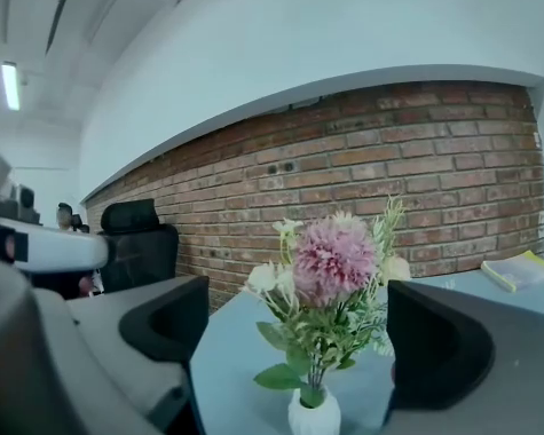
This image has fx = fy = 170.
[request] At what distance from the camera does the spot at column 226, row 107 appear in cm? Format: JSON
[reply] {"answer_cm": 56.8}
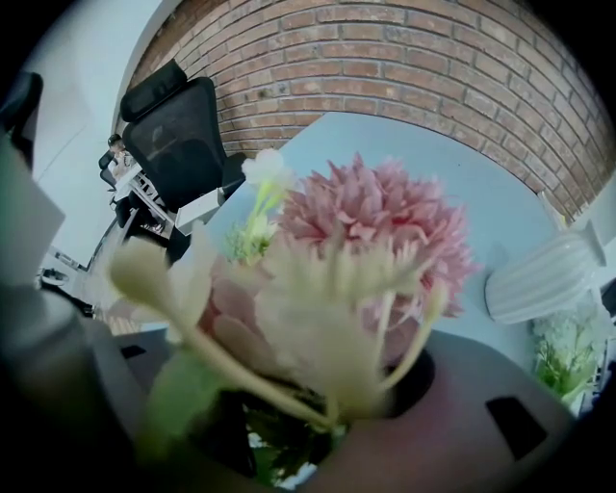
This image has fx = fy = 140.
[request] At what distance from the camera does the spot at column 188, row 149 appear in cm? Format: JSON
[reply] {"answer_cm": 49.4}
